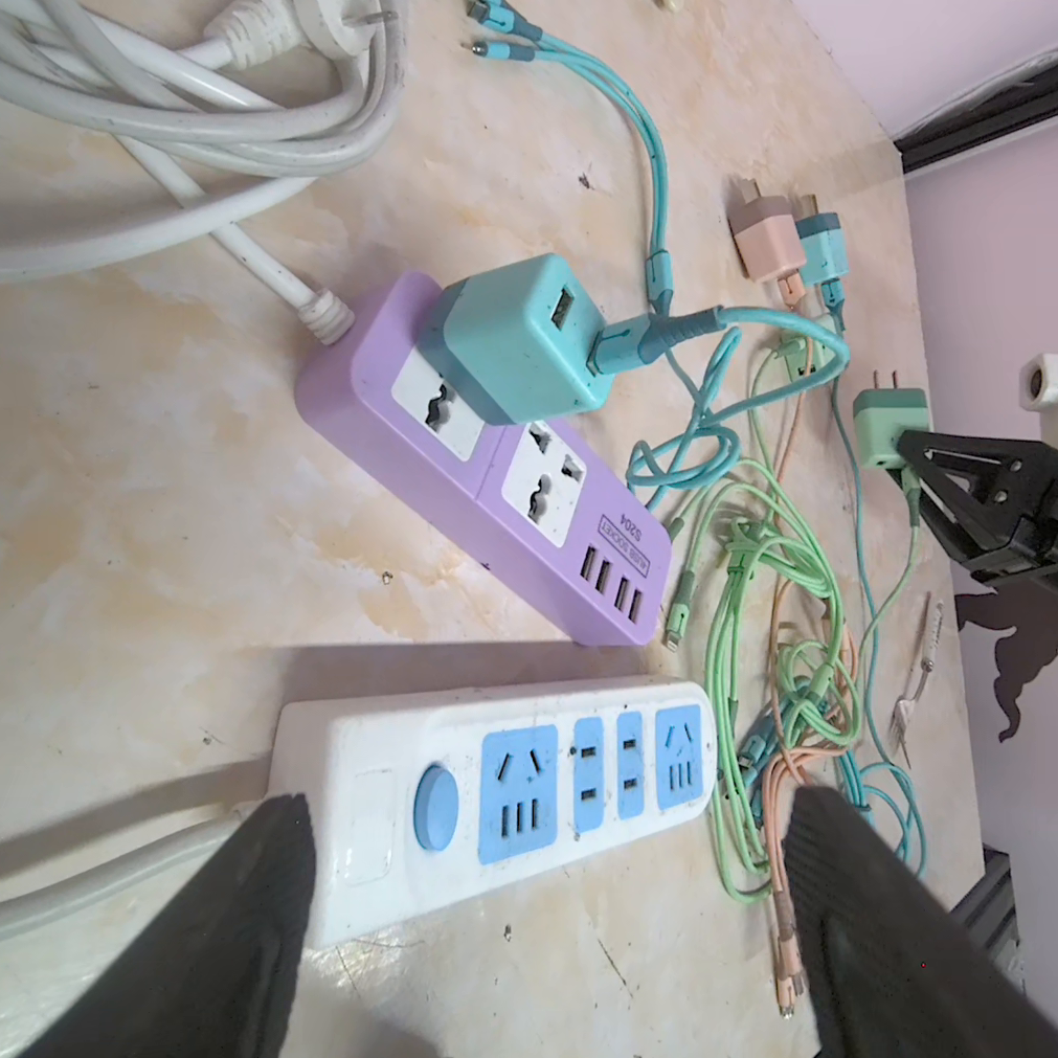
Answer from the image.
### The purple power strip won't move. To reach it, does the teal charger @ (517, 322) go up or down in the image?
down

### Based on the photo, is the teal charger narrow enough to grip with fingers that open to 3 centimetres?
no

